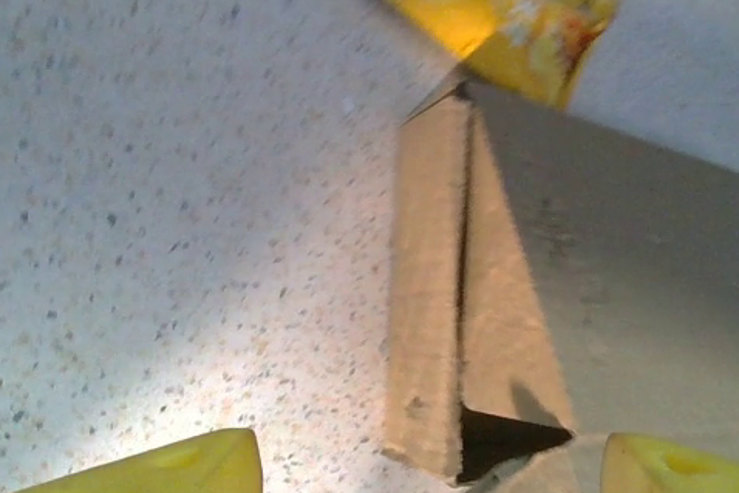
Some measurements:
Q: Is the paper box located at <595, 283> within 4 cm of the gripper's line of approach? Reply YES or NO.
A: NO
Q: Figure out whether the yellow snack packet located at <523, 23> lies left or right of the hand.
A: right
Q: In the gripper's own coordinates, how far up or down is the yellow snack packet located at <523, 23> from its approach axis (cm)? Just the number. Positive means up.
A: 3.1
